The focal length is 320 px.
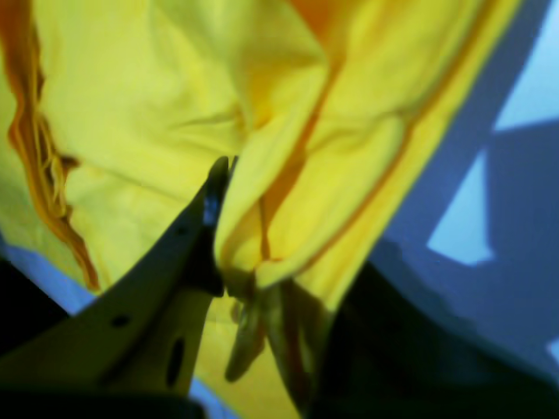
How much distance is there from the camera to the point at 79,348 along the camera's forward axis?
0.049 meters

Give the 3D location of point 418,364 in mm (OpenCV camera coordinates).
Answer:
(21, 24, 51)

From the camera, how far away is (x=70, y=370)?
44 millimetres

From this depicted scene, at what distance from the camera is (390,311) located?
0.064 metres

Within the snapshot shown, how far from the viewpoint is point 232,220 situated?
0.088m

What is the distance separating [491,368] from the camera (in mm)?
51

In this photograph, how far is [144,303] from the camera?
60 mm

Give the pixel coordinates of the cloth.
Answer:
(253,192)

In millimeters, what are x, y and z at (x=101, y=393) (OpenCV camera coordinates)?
(-21, 22, 36)

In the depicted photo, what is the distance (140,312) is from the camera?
0.057m

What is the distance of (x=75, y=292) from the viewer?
26.5cm

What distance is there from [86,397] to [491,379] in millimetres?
55
